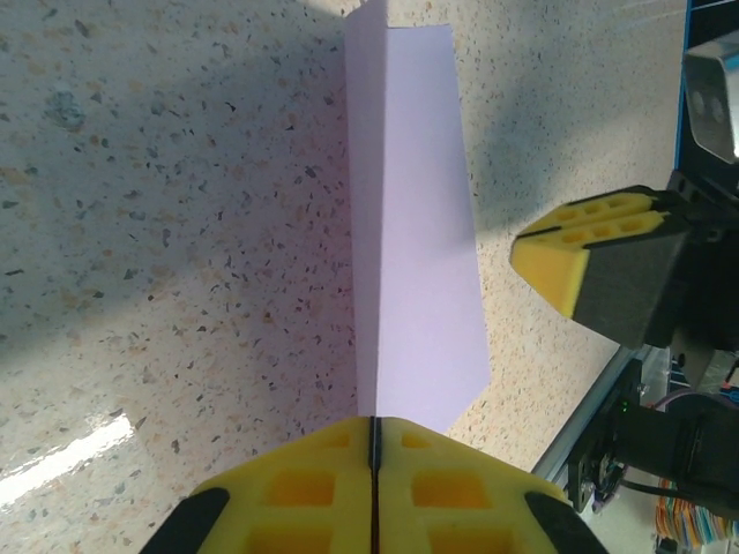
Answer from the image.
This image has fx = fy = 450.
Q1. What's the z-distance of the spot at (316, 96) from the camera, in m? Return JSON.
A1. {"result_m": 0.154}

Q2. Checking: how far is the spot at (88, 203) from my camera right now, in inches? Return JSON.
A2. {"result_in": 4.3}

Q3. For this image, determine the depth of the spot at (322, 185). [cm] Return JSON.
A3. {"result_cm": 16.1}

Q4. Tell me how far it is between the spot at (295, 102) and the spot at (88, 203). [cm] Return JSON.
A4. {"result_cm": 7.1}

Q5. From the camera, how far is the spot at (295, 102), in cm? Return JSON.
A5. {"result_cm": 14.8}

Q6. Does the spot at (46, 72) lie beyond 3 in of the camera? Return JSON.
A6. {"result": true}

